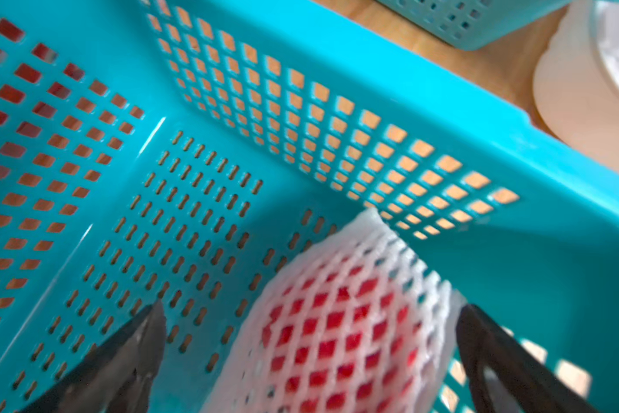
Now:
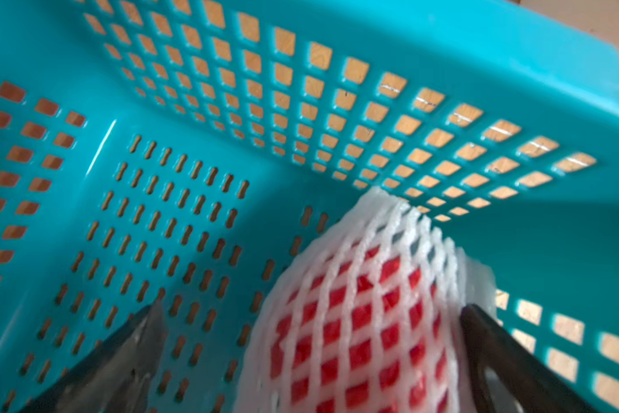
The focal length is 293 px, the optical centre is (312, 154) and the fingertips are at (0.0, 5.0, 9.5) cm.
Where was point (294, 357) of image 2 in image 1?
[279, 338]
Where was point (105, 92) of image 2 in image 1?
[162, 94]
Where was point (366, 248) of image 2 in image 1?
[352, 266]
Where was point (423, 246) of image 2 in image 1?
[402, 276]
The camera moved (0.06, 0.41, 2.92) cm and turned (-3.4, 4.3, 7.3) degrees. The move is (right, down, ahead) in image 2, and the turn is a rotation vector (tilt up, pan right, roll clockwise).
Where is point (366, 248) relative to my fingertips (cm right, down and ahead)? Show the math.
Same point in image 1: (352, 266)
Lens distortion: small, but non-square pixels can throw off triangulation
Estimated depth ≈ 10.1 cm
Right of the camera = (x − centre x) × depth ÷ focal length = (366 − 312) × 10.1 ÷ 293 = 1.9 cm
Down from the camera = (y − centre y) × depth ÷ focal length = (248 − 154) × 10.1 ÷ 293 = 3.2 cm
From the fingertips = (right, down, depth) − fingertips = (1.9, 3.2, 10.1) − (0.0, 5.0, 9.5) = (1.9, -1.8, 0.6) cm
Between the fingers? maybe
